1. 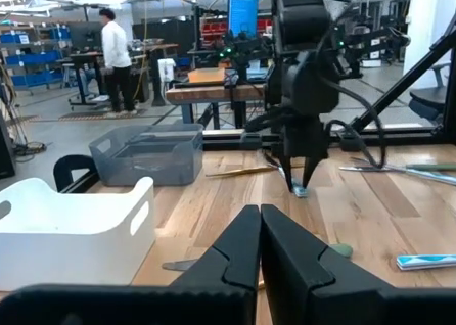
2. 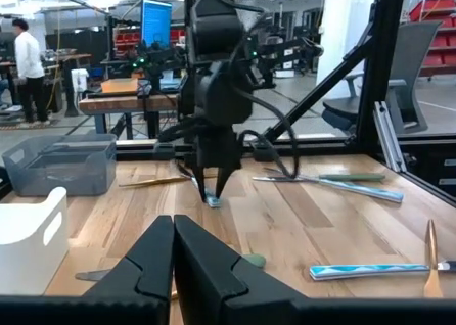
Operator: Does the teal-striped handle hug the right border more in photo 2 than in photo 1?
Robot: No
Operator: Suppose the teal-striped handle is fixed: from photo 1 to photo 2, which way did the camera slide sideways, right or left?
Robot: Right
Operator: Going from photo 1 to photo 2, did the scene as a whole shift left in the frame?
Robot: Yes
